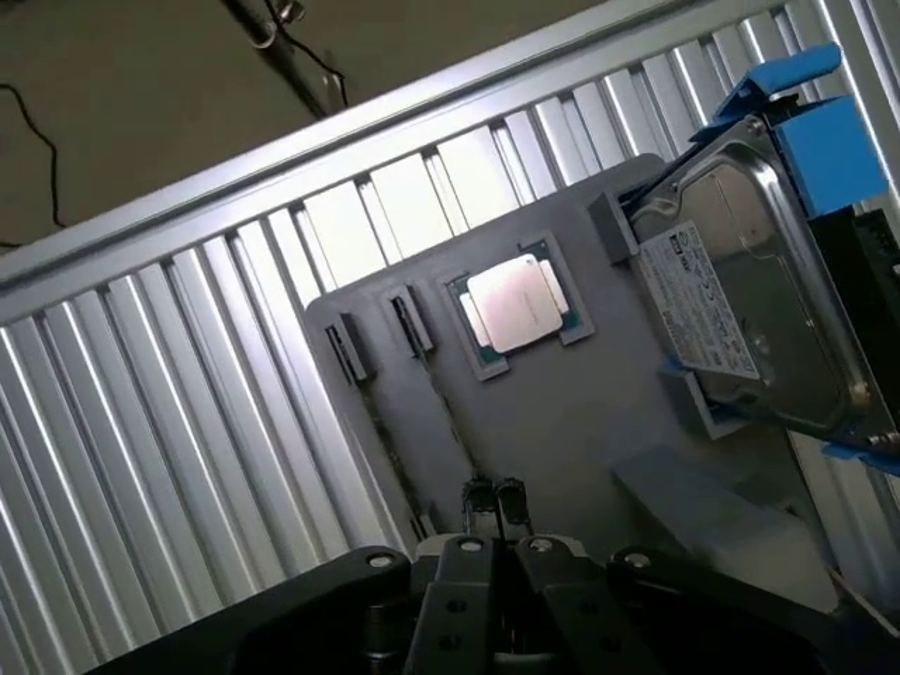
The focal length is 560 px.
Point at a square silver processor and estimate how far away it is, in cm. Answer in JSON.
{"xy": [515, 303], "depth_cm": 27.6}
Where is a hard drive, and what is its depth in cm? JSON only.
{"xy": [743, 325], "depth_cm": 18.8}
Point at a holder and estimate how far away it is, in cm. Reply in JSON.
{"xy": [561, 407], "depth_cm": 28.9}
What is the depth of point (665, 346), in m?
0.28
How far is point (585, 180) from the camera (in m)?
0.29
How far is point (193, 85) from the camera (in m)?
1.16
